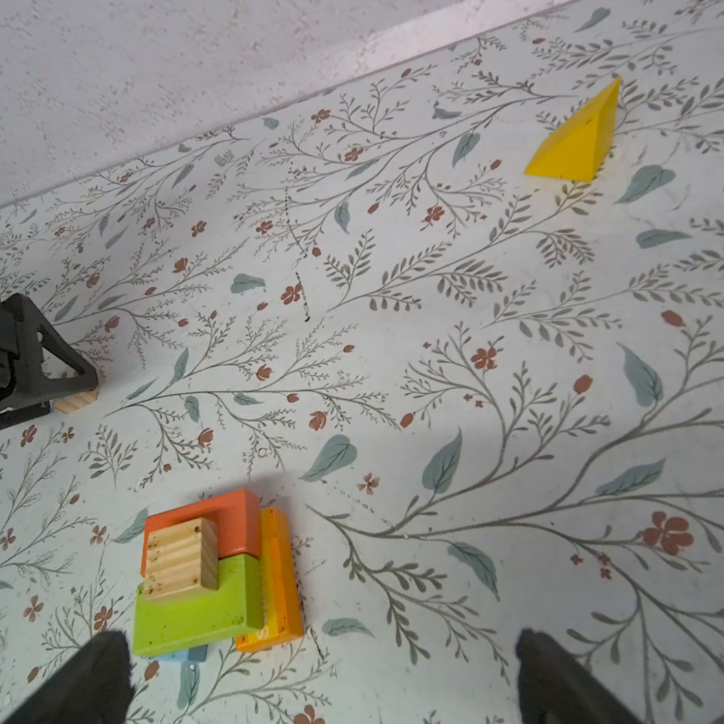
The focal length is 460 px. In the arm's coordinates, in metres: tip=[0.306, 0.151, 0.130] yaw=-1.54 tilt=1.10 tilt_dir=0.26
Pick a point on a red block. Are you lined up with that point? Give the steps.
Red block: pixel (234, 509)
Where the gripper would land, going straight down: (439, 687)
Error right in the image ≈ -0.083 m
Error up in the image ≈ 0.072 m
Image right, in the arm's axes = (cos(yaw), sin(yaw)) = (cos(-1.54), sin(-1.54)) = (0.031, -1.000)
Image up, in the arm's axes = (-sin(yaw), cos(yaw)) = (1.000, 0.031)
Move = error right × image right + error up × image up = -0.083 × (0.031, -1.000) + 0.072 × (1.000, 0.031) = (0.069, 0.085) m
Goal = tip + move = (0.306, 0.151) + (0.069, 0.085) = (0.375, 0.236) m
Length of the move = √(0.069² + 0.085²) = 0.109 m
Lined up (within 0.02 m)? 0.109 ≥ 0.02, so no
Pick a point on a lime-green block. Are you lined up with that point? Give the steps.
Lime-green block: pixel (220, 615)
Where the gripper would land, going straight down: (439, 687)
Error right in the image ≈ -0.085 m
Error up in the image ≈ 0.027 m
Image right, in the arm's axes = (cos(yaw), sin(yaw)) = (cos(-1.54), sin(-1.54)) = (0.031, -1.000)
Image up, in the arm's axes = (-sin(yaw), cos(yaw)) = (1.000, 0.031)
Move = error right × image right + error up × image up = -0.085 × (0.031, -1.000) + 0.027 × (1.000, 0.031) = (0.024, 0.086) m
Goal = tip + move = (0.306, 0.151) + (0.024, 0.086) = (0.330, 0.237) m
Length of the move = √(0.024² + 0.086²) = 0.089 m
Lined up (within 0.02 m)? 0.089 ≥ 0.02, so no
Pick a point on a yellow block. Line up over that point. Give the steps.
Yellow block: pixel (573, 152)
Where the gripper would land, going straight down: (439, 687)
Error right in the image ≈ 0.118 m
Error up in the image ≈ 0.243 m
Image right, in the arm's axes = (cos(yaw), sin(yaw)) = (cos(-1.54), sin(-1.54)) = (0.031, -1.000)
Image up, in the arm's axes = (-sin(yaw), cos(yaw)) = (1.000, 0.031)
Move = error right × image right + error up × image up = 0.118 × (0.031, -1.000) + 0.243 × (1.000, 0.031) = (0.247, -0.110) m
Goal = tip + move = (0.306, 0.151) + (0.247, -0.110) = (0.553, 0.041) m
Length of the move = √(0.247² + (-0.110)²) = 0.270 m
Lined up before the move (within 0.02 m)? 0.270 ≥ 0.02, so no
